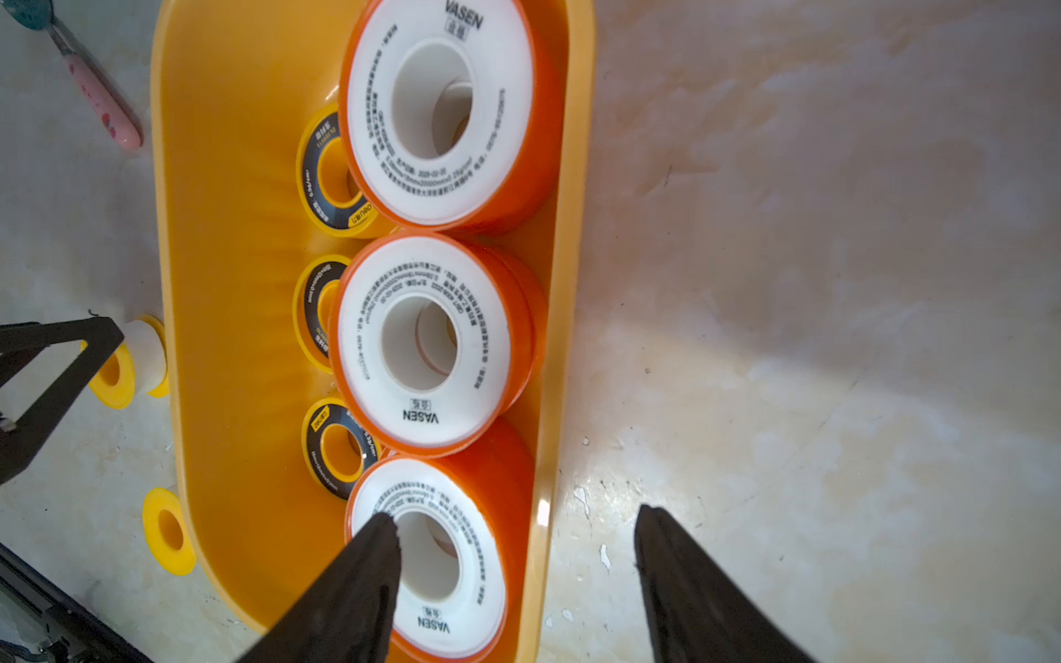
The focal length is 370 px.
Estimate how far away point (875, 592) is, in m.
0.134
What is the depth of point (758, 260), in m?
0.135
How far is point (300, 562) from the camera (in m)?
0.179
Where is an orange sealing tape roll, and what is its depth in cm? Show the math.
Position in the image: (481, 343)
Edges: (407, 453), (460, 242)
Size in the image = sqrt((460 - 407)^2 + (453 - 242)^2) = 218 px
True size: about 7.2 cm
Distance = focal length * true size / size in the image = 370 * 7.2 / 218 = 12.2 cm
